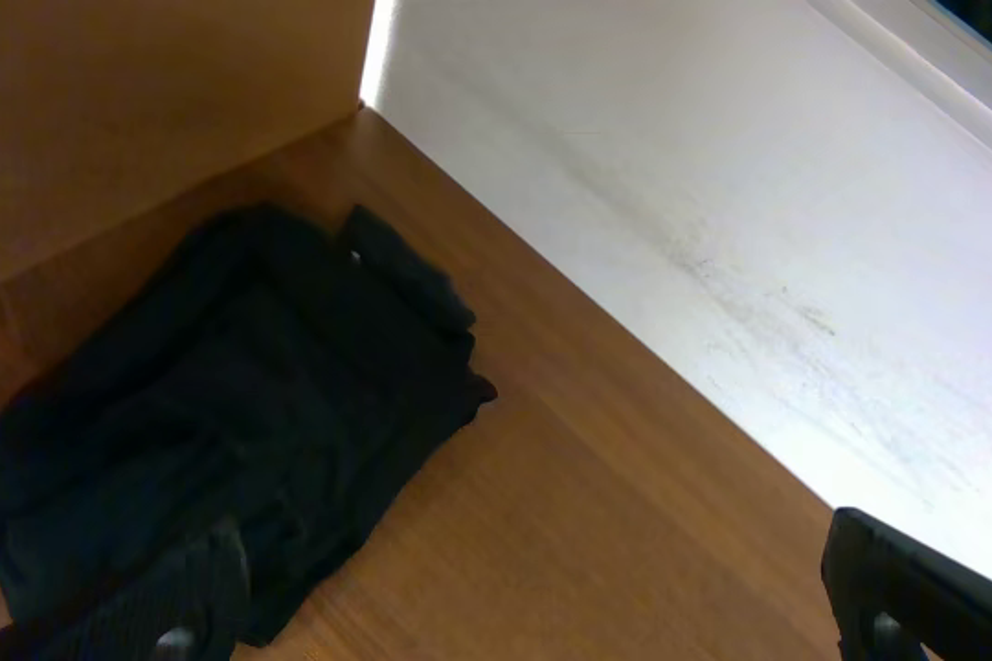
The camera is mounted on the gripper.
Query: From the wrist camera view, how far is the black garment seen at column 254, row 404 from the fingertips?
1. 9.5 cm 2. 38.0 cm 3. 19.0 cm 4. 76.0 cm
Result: 2
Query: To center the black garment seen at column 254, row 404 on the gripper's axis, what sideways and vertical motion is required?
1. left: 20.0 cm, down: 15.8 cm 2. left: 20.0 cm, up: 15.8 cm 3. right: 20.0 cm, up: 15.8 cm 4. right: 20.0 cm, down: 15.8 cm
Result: 1
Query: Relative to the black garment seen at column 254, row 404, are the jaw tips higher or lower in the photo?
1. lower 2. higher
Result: 1
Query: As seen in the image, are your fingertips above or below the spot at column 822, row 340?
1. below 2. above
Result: 1
